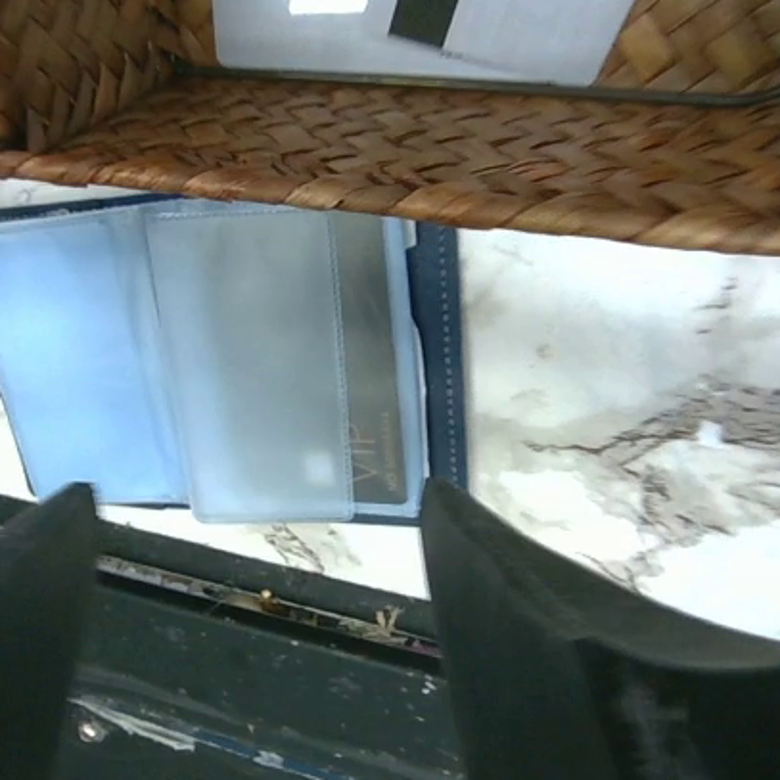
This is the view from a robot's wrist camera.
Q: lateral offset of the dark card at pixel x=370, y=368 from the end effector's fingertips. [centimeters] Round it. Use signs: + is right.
3
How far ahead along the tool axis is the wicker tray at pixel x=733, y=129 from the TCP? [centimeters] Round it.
5
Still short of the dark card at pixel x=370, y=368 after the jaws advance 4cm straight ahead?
Yes
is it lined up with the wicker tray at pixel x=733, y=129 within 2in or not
No
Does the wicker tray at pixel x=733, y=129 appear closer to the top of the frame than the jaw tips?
Yes
